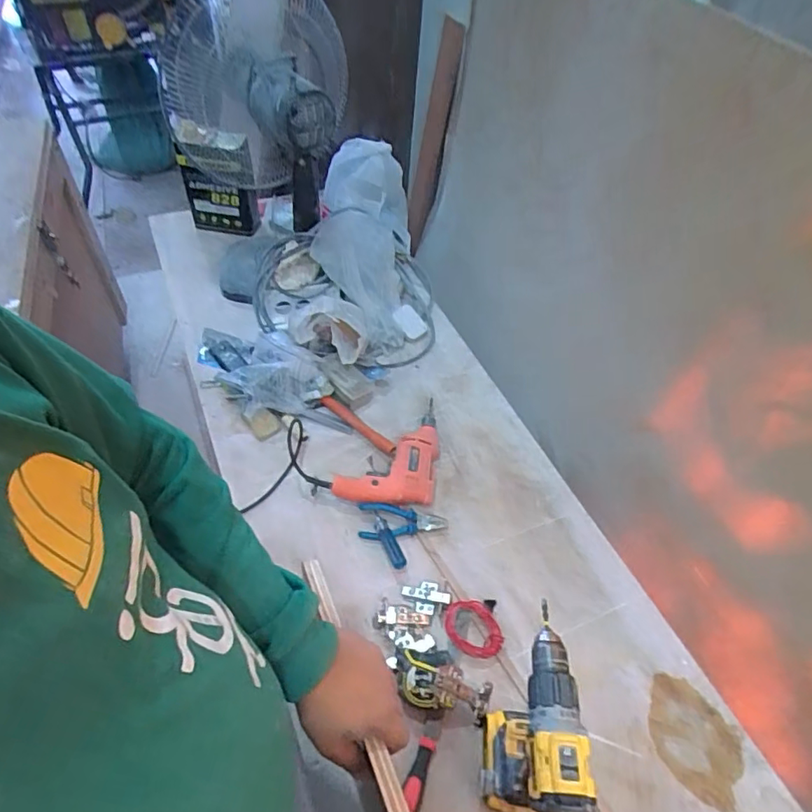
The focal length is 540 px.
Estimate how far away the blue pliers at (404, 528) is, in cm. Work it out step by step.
Edge pixels: (359, 530), (443, 529)
Physical size across the view ~ 14.9 cm
Apparent size = sqrt((443 - 359)**2 + (530 - 529)**2) = 84 px
Depth = focal length * physical size / apparent size = 540 * 14.9 / 84 = 95.8 cm
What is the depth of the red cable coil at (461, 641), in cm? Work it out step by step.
Edge pixels: (444, 630), (501, 630)
Physical size across the view ~ 8.9 cm
Apparent size = 501 - 444 = 57 px
Depth = focal length * physical size / apparent size = 540 * 8.9 / 57 = 84.3 cm
